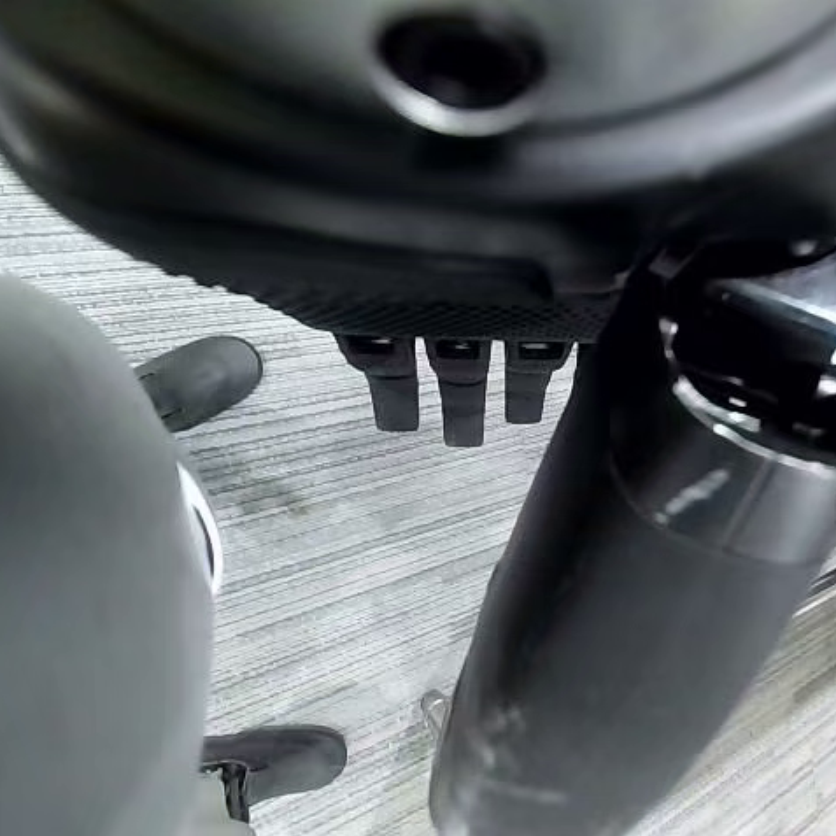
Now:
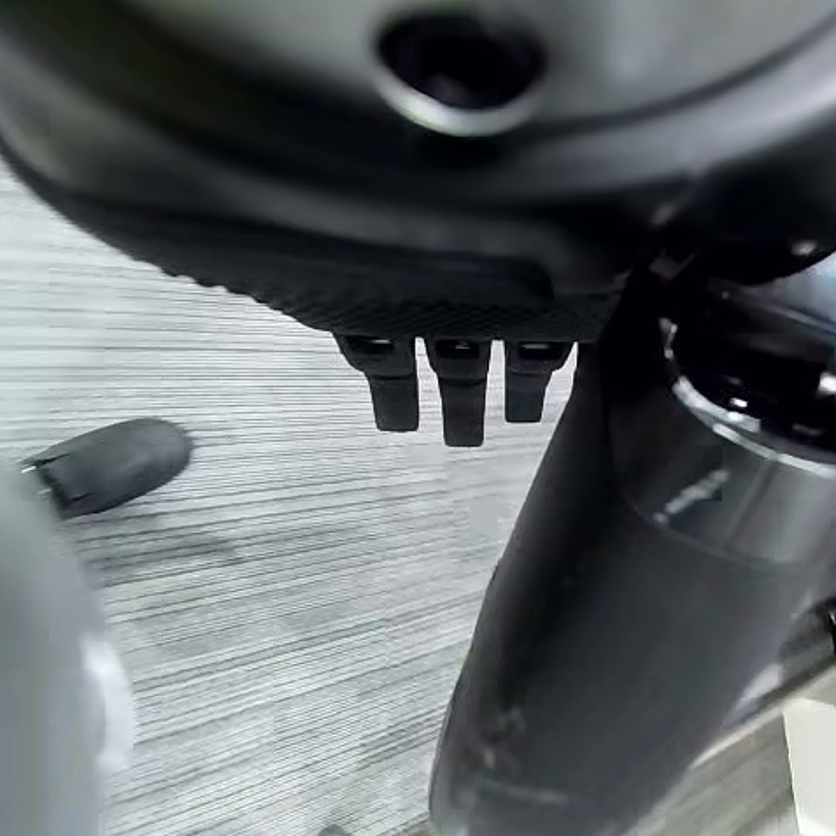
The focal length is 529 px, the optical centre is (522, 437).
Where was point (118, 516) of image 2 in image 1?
[207, 430]
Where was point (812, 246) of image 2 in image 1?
on the gripper
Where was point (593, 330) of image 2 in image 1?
on the gripper
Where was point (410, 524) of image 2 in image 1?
hidden
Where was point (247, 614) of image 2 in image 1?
[336, 514]
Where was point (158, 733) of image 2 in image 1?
[273, 619]
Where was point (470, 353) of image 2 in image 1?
on the gripper
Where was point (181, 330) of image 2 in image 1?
hidden
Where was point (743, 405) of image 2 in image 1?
on the gripper
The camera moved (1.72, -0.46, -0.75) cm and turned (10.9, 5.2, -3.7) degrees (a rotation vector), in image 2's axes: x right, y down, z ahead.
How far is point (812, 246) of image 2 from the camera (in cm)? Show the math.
Match in image 1: it moves with the camera, so can't triangulate
Depth ≈ 5.9 cm
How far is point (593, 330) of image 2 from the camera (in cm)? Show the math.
Match in image 1: it moves with the camera, so can't triangulate
Depth ≈ 7.7 cm
